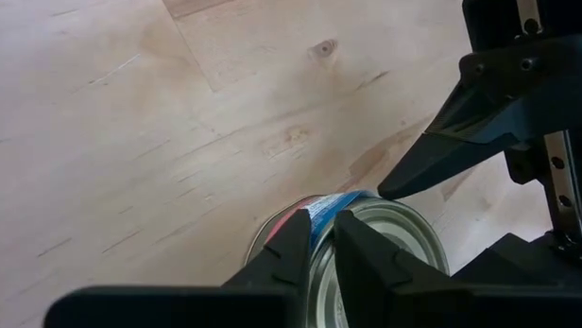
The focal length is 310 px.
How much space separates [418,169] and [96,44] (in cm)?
12.3

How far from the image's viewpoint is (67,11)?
0.10m

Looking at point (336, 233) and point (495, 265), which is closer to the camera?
point (336, 233)

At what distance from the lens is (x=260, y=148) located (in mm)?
136

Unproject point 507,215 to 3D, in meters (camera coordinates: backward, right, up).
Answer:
(-0.240, 0.174, -0.041)

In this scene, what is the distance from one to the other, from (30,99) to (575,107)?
0.584 feet

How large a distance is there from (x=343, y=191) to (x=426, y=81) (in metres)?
0.09

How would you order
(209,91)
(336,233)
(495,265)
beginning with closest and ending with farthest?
(336,233)
(209,91)
(495,265)

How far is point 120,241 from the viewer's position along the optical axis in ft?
0.36

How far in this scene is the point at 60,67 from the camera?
0.330 ft

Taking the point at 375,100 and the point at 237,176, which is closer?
the point at 237,176

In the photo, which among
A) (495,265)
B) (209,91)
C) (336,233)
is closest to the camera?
(336,233)

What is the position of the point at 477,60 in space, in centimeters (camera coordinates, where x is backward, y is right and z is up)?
(-13.9, 8.6, 4.8)

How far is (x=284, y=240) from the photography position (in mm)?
79

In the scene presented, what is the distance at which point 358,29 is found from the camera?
16.4 centimetres

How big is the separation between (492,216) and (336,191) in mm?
151

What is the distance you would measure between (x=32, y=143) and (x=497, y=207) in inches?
11.03

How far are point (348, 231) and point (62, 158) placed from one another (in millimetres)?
95

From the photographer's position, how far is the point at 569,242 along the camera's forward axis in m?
0.15

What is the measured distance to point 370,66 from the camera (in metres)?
0.17

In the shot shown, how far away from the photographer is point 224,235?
0.13m

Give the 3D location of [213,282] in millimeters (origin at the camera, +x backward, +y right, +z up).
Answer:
(-125, -32, -49)
